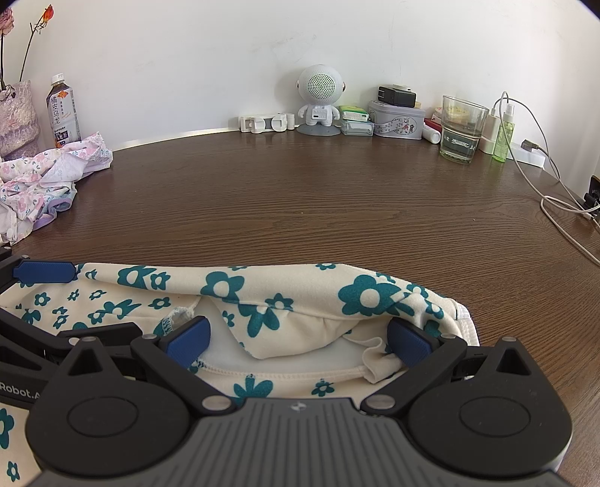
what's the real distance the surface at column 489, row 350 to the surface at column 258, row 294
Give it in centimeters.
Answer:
11.3
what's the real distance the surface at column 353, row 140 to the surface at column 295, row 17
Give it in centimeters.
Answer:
27.7
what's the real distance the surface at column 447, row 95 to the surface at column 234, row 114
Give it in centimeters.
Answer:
48.2
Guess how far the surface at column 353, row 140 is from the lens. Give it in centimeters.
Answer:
46.4
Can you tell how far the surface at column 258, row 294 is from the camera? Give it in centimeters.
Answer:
14.7
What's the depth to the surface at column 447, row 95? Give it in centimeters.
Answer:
51.3
